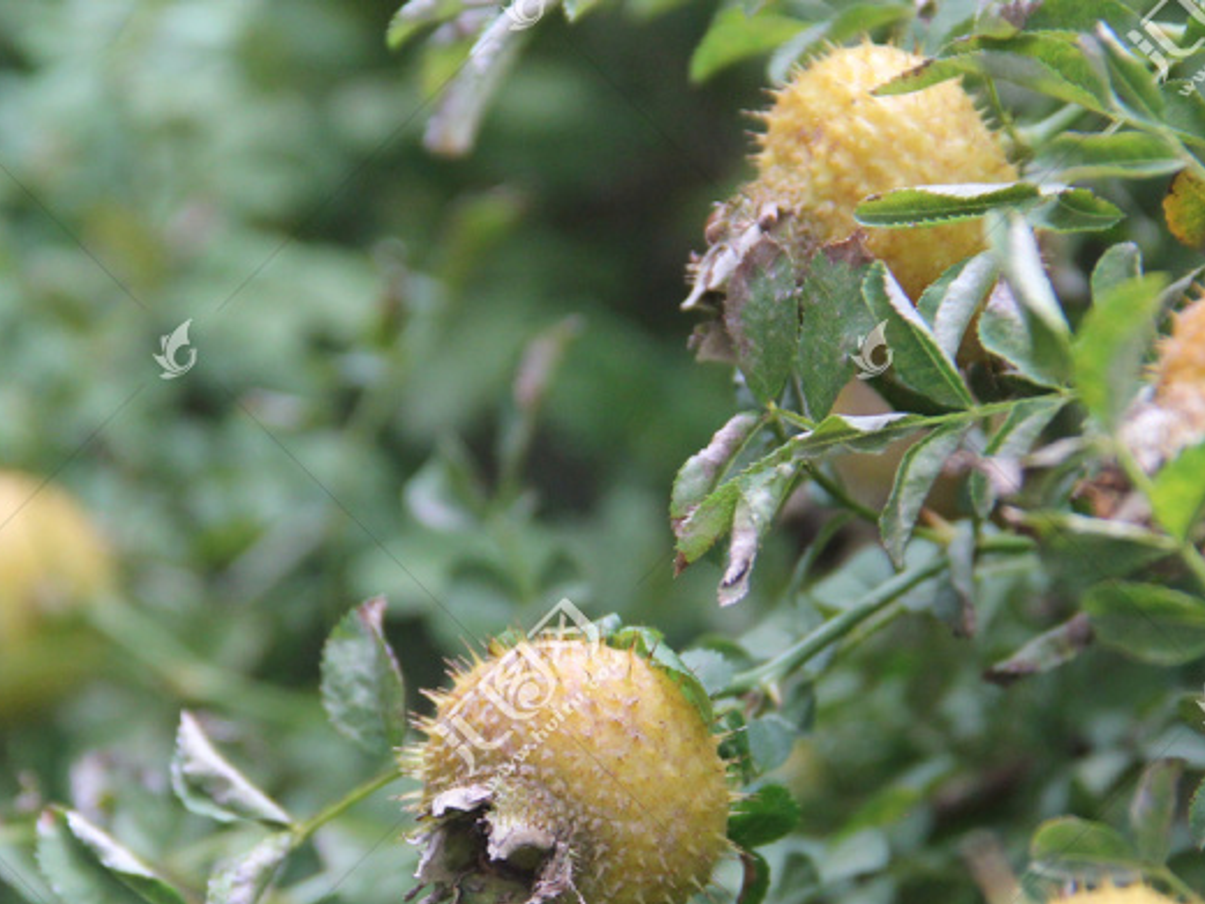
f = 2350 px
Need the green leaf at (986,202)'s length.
At full length, the green leaf at (986,202) measures close to 28 millimetres.
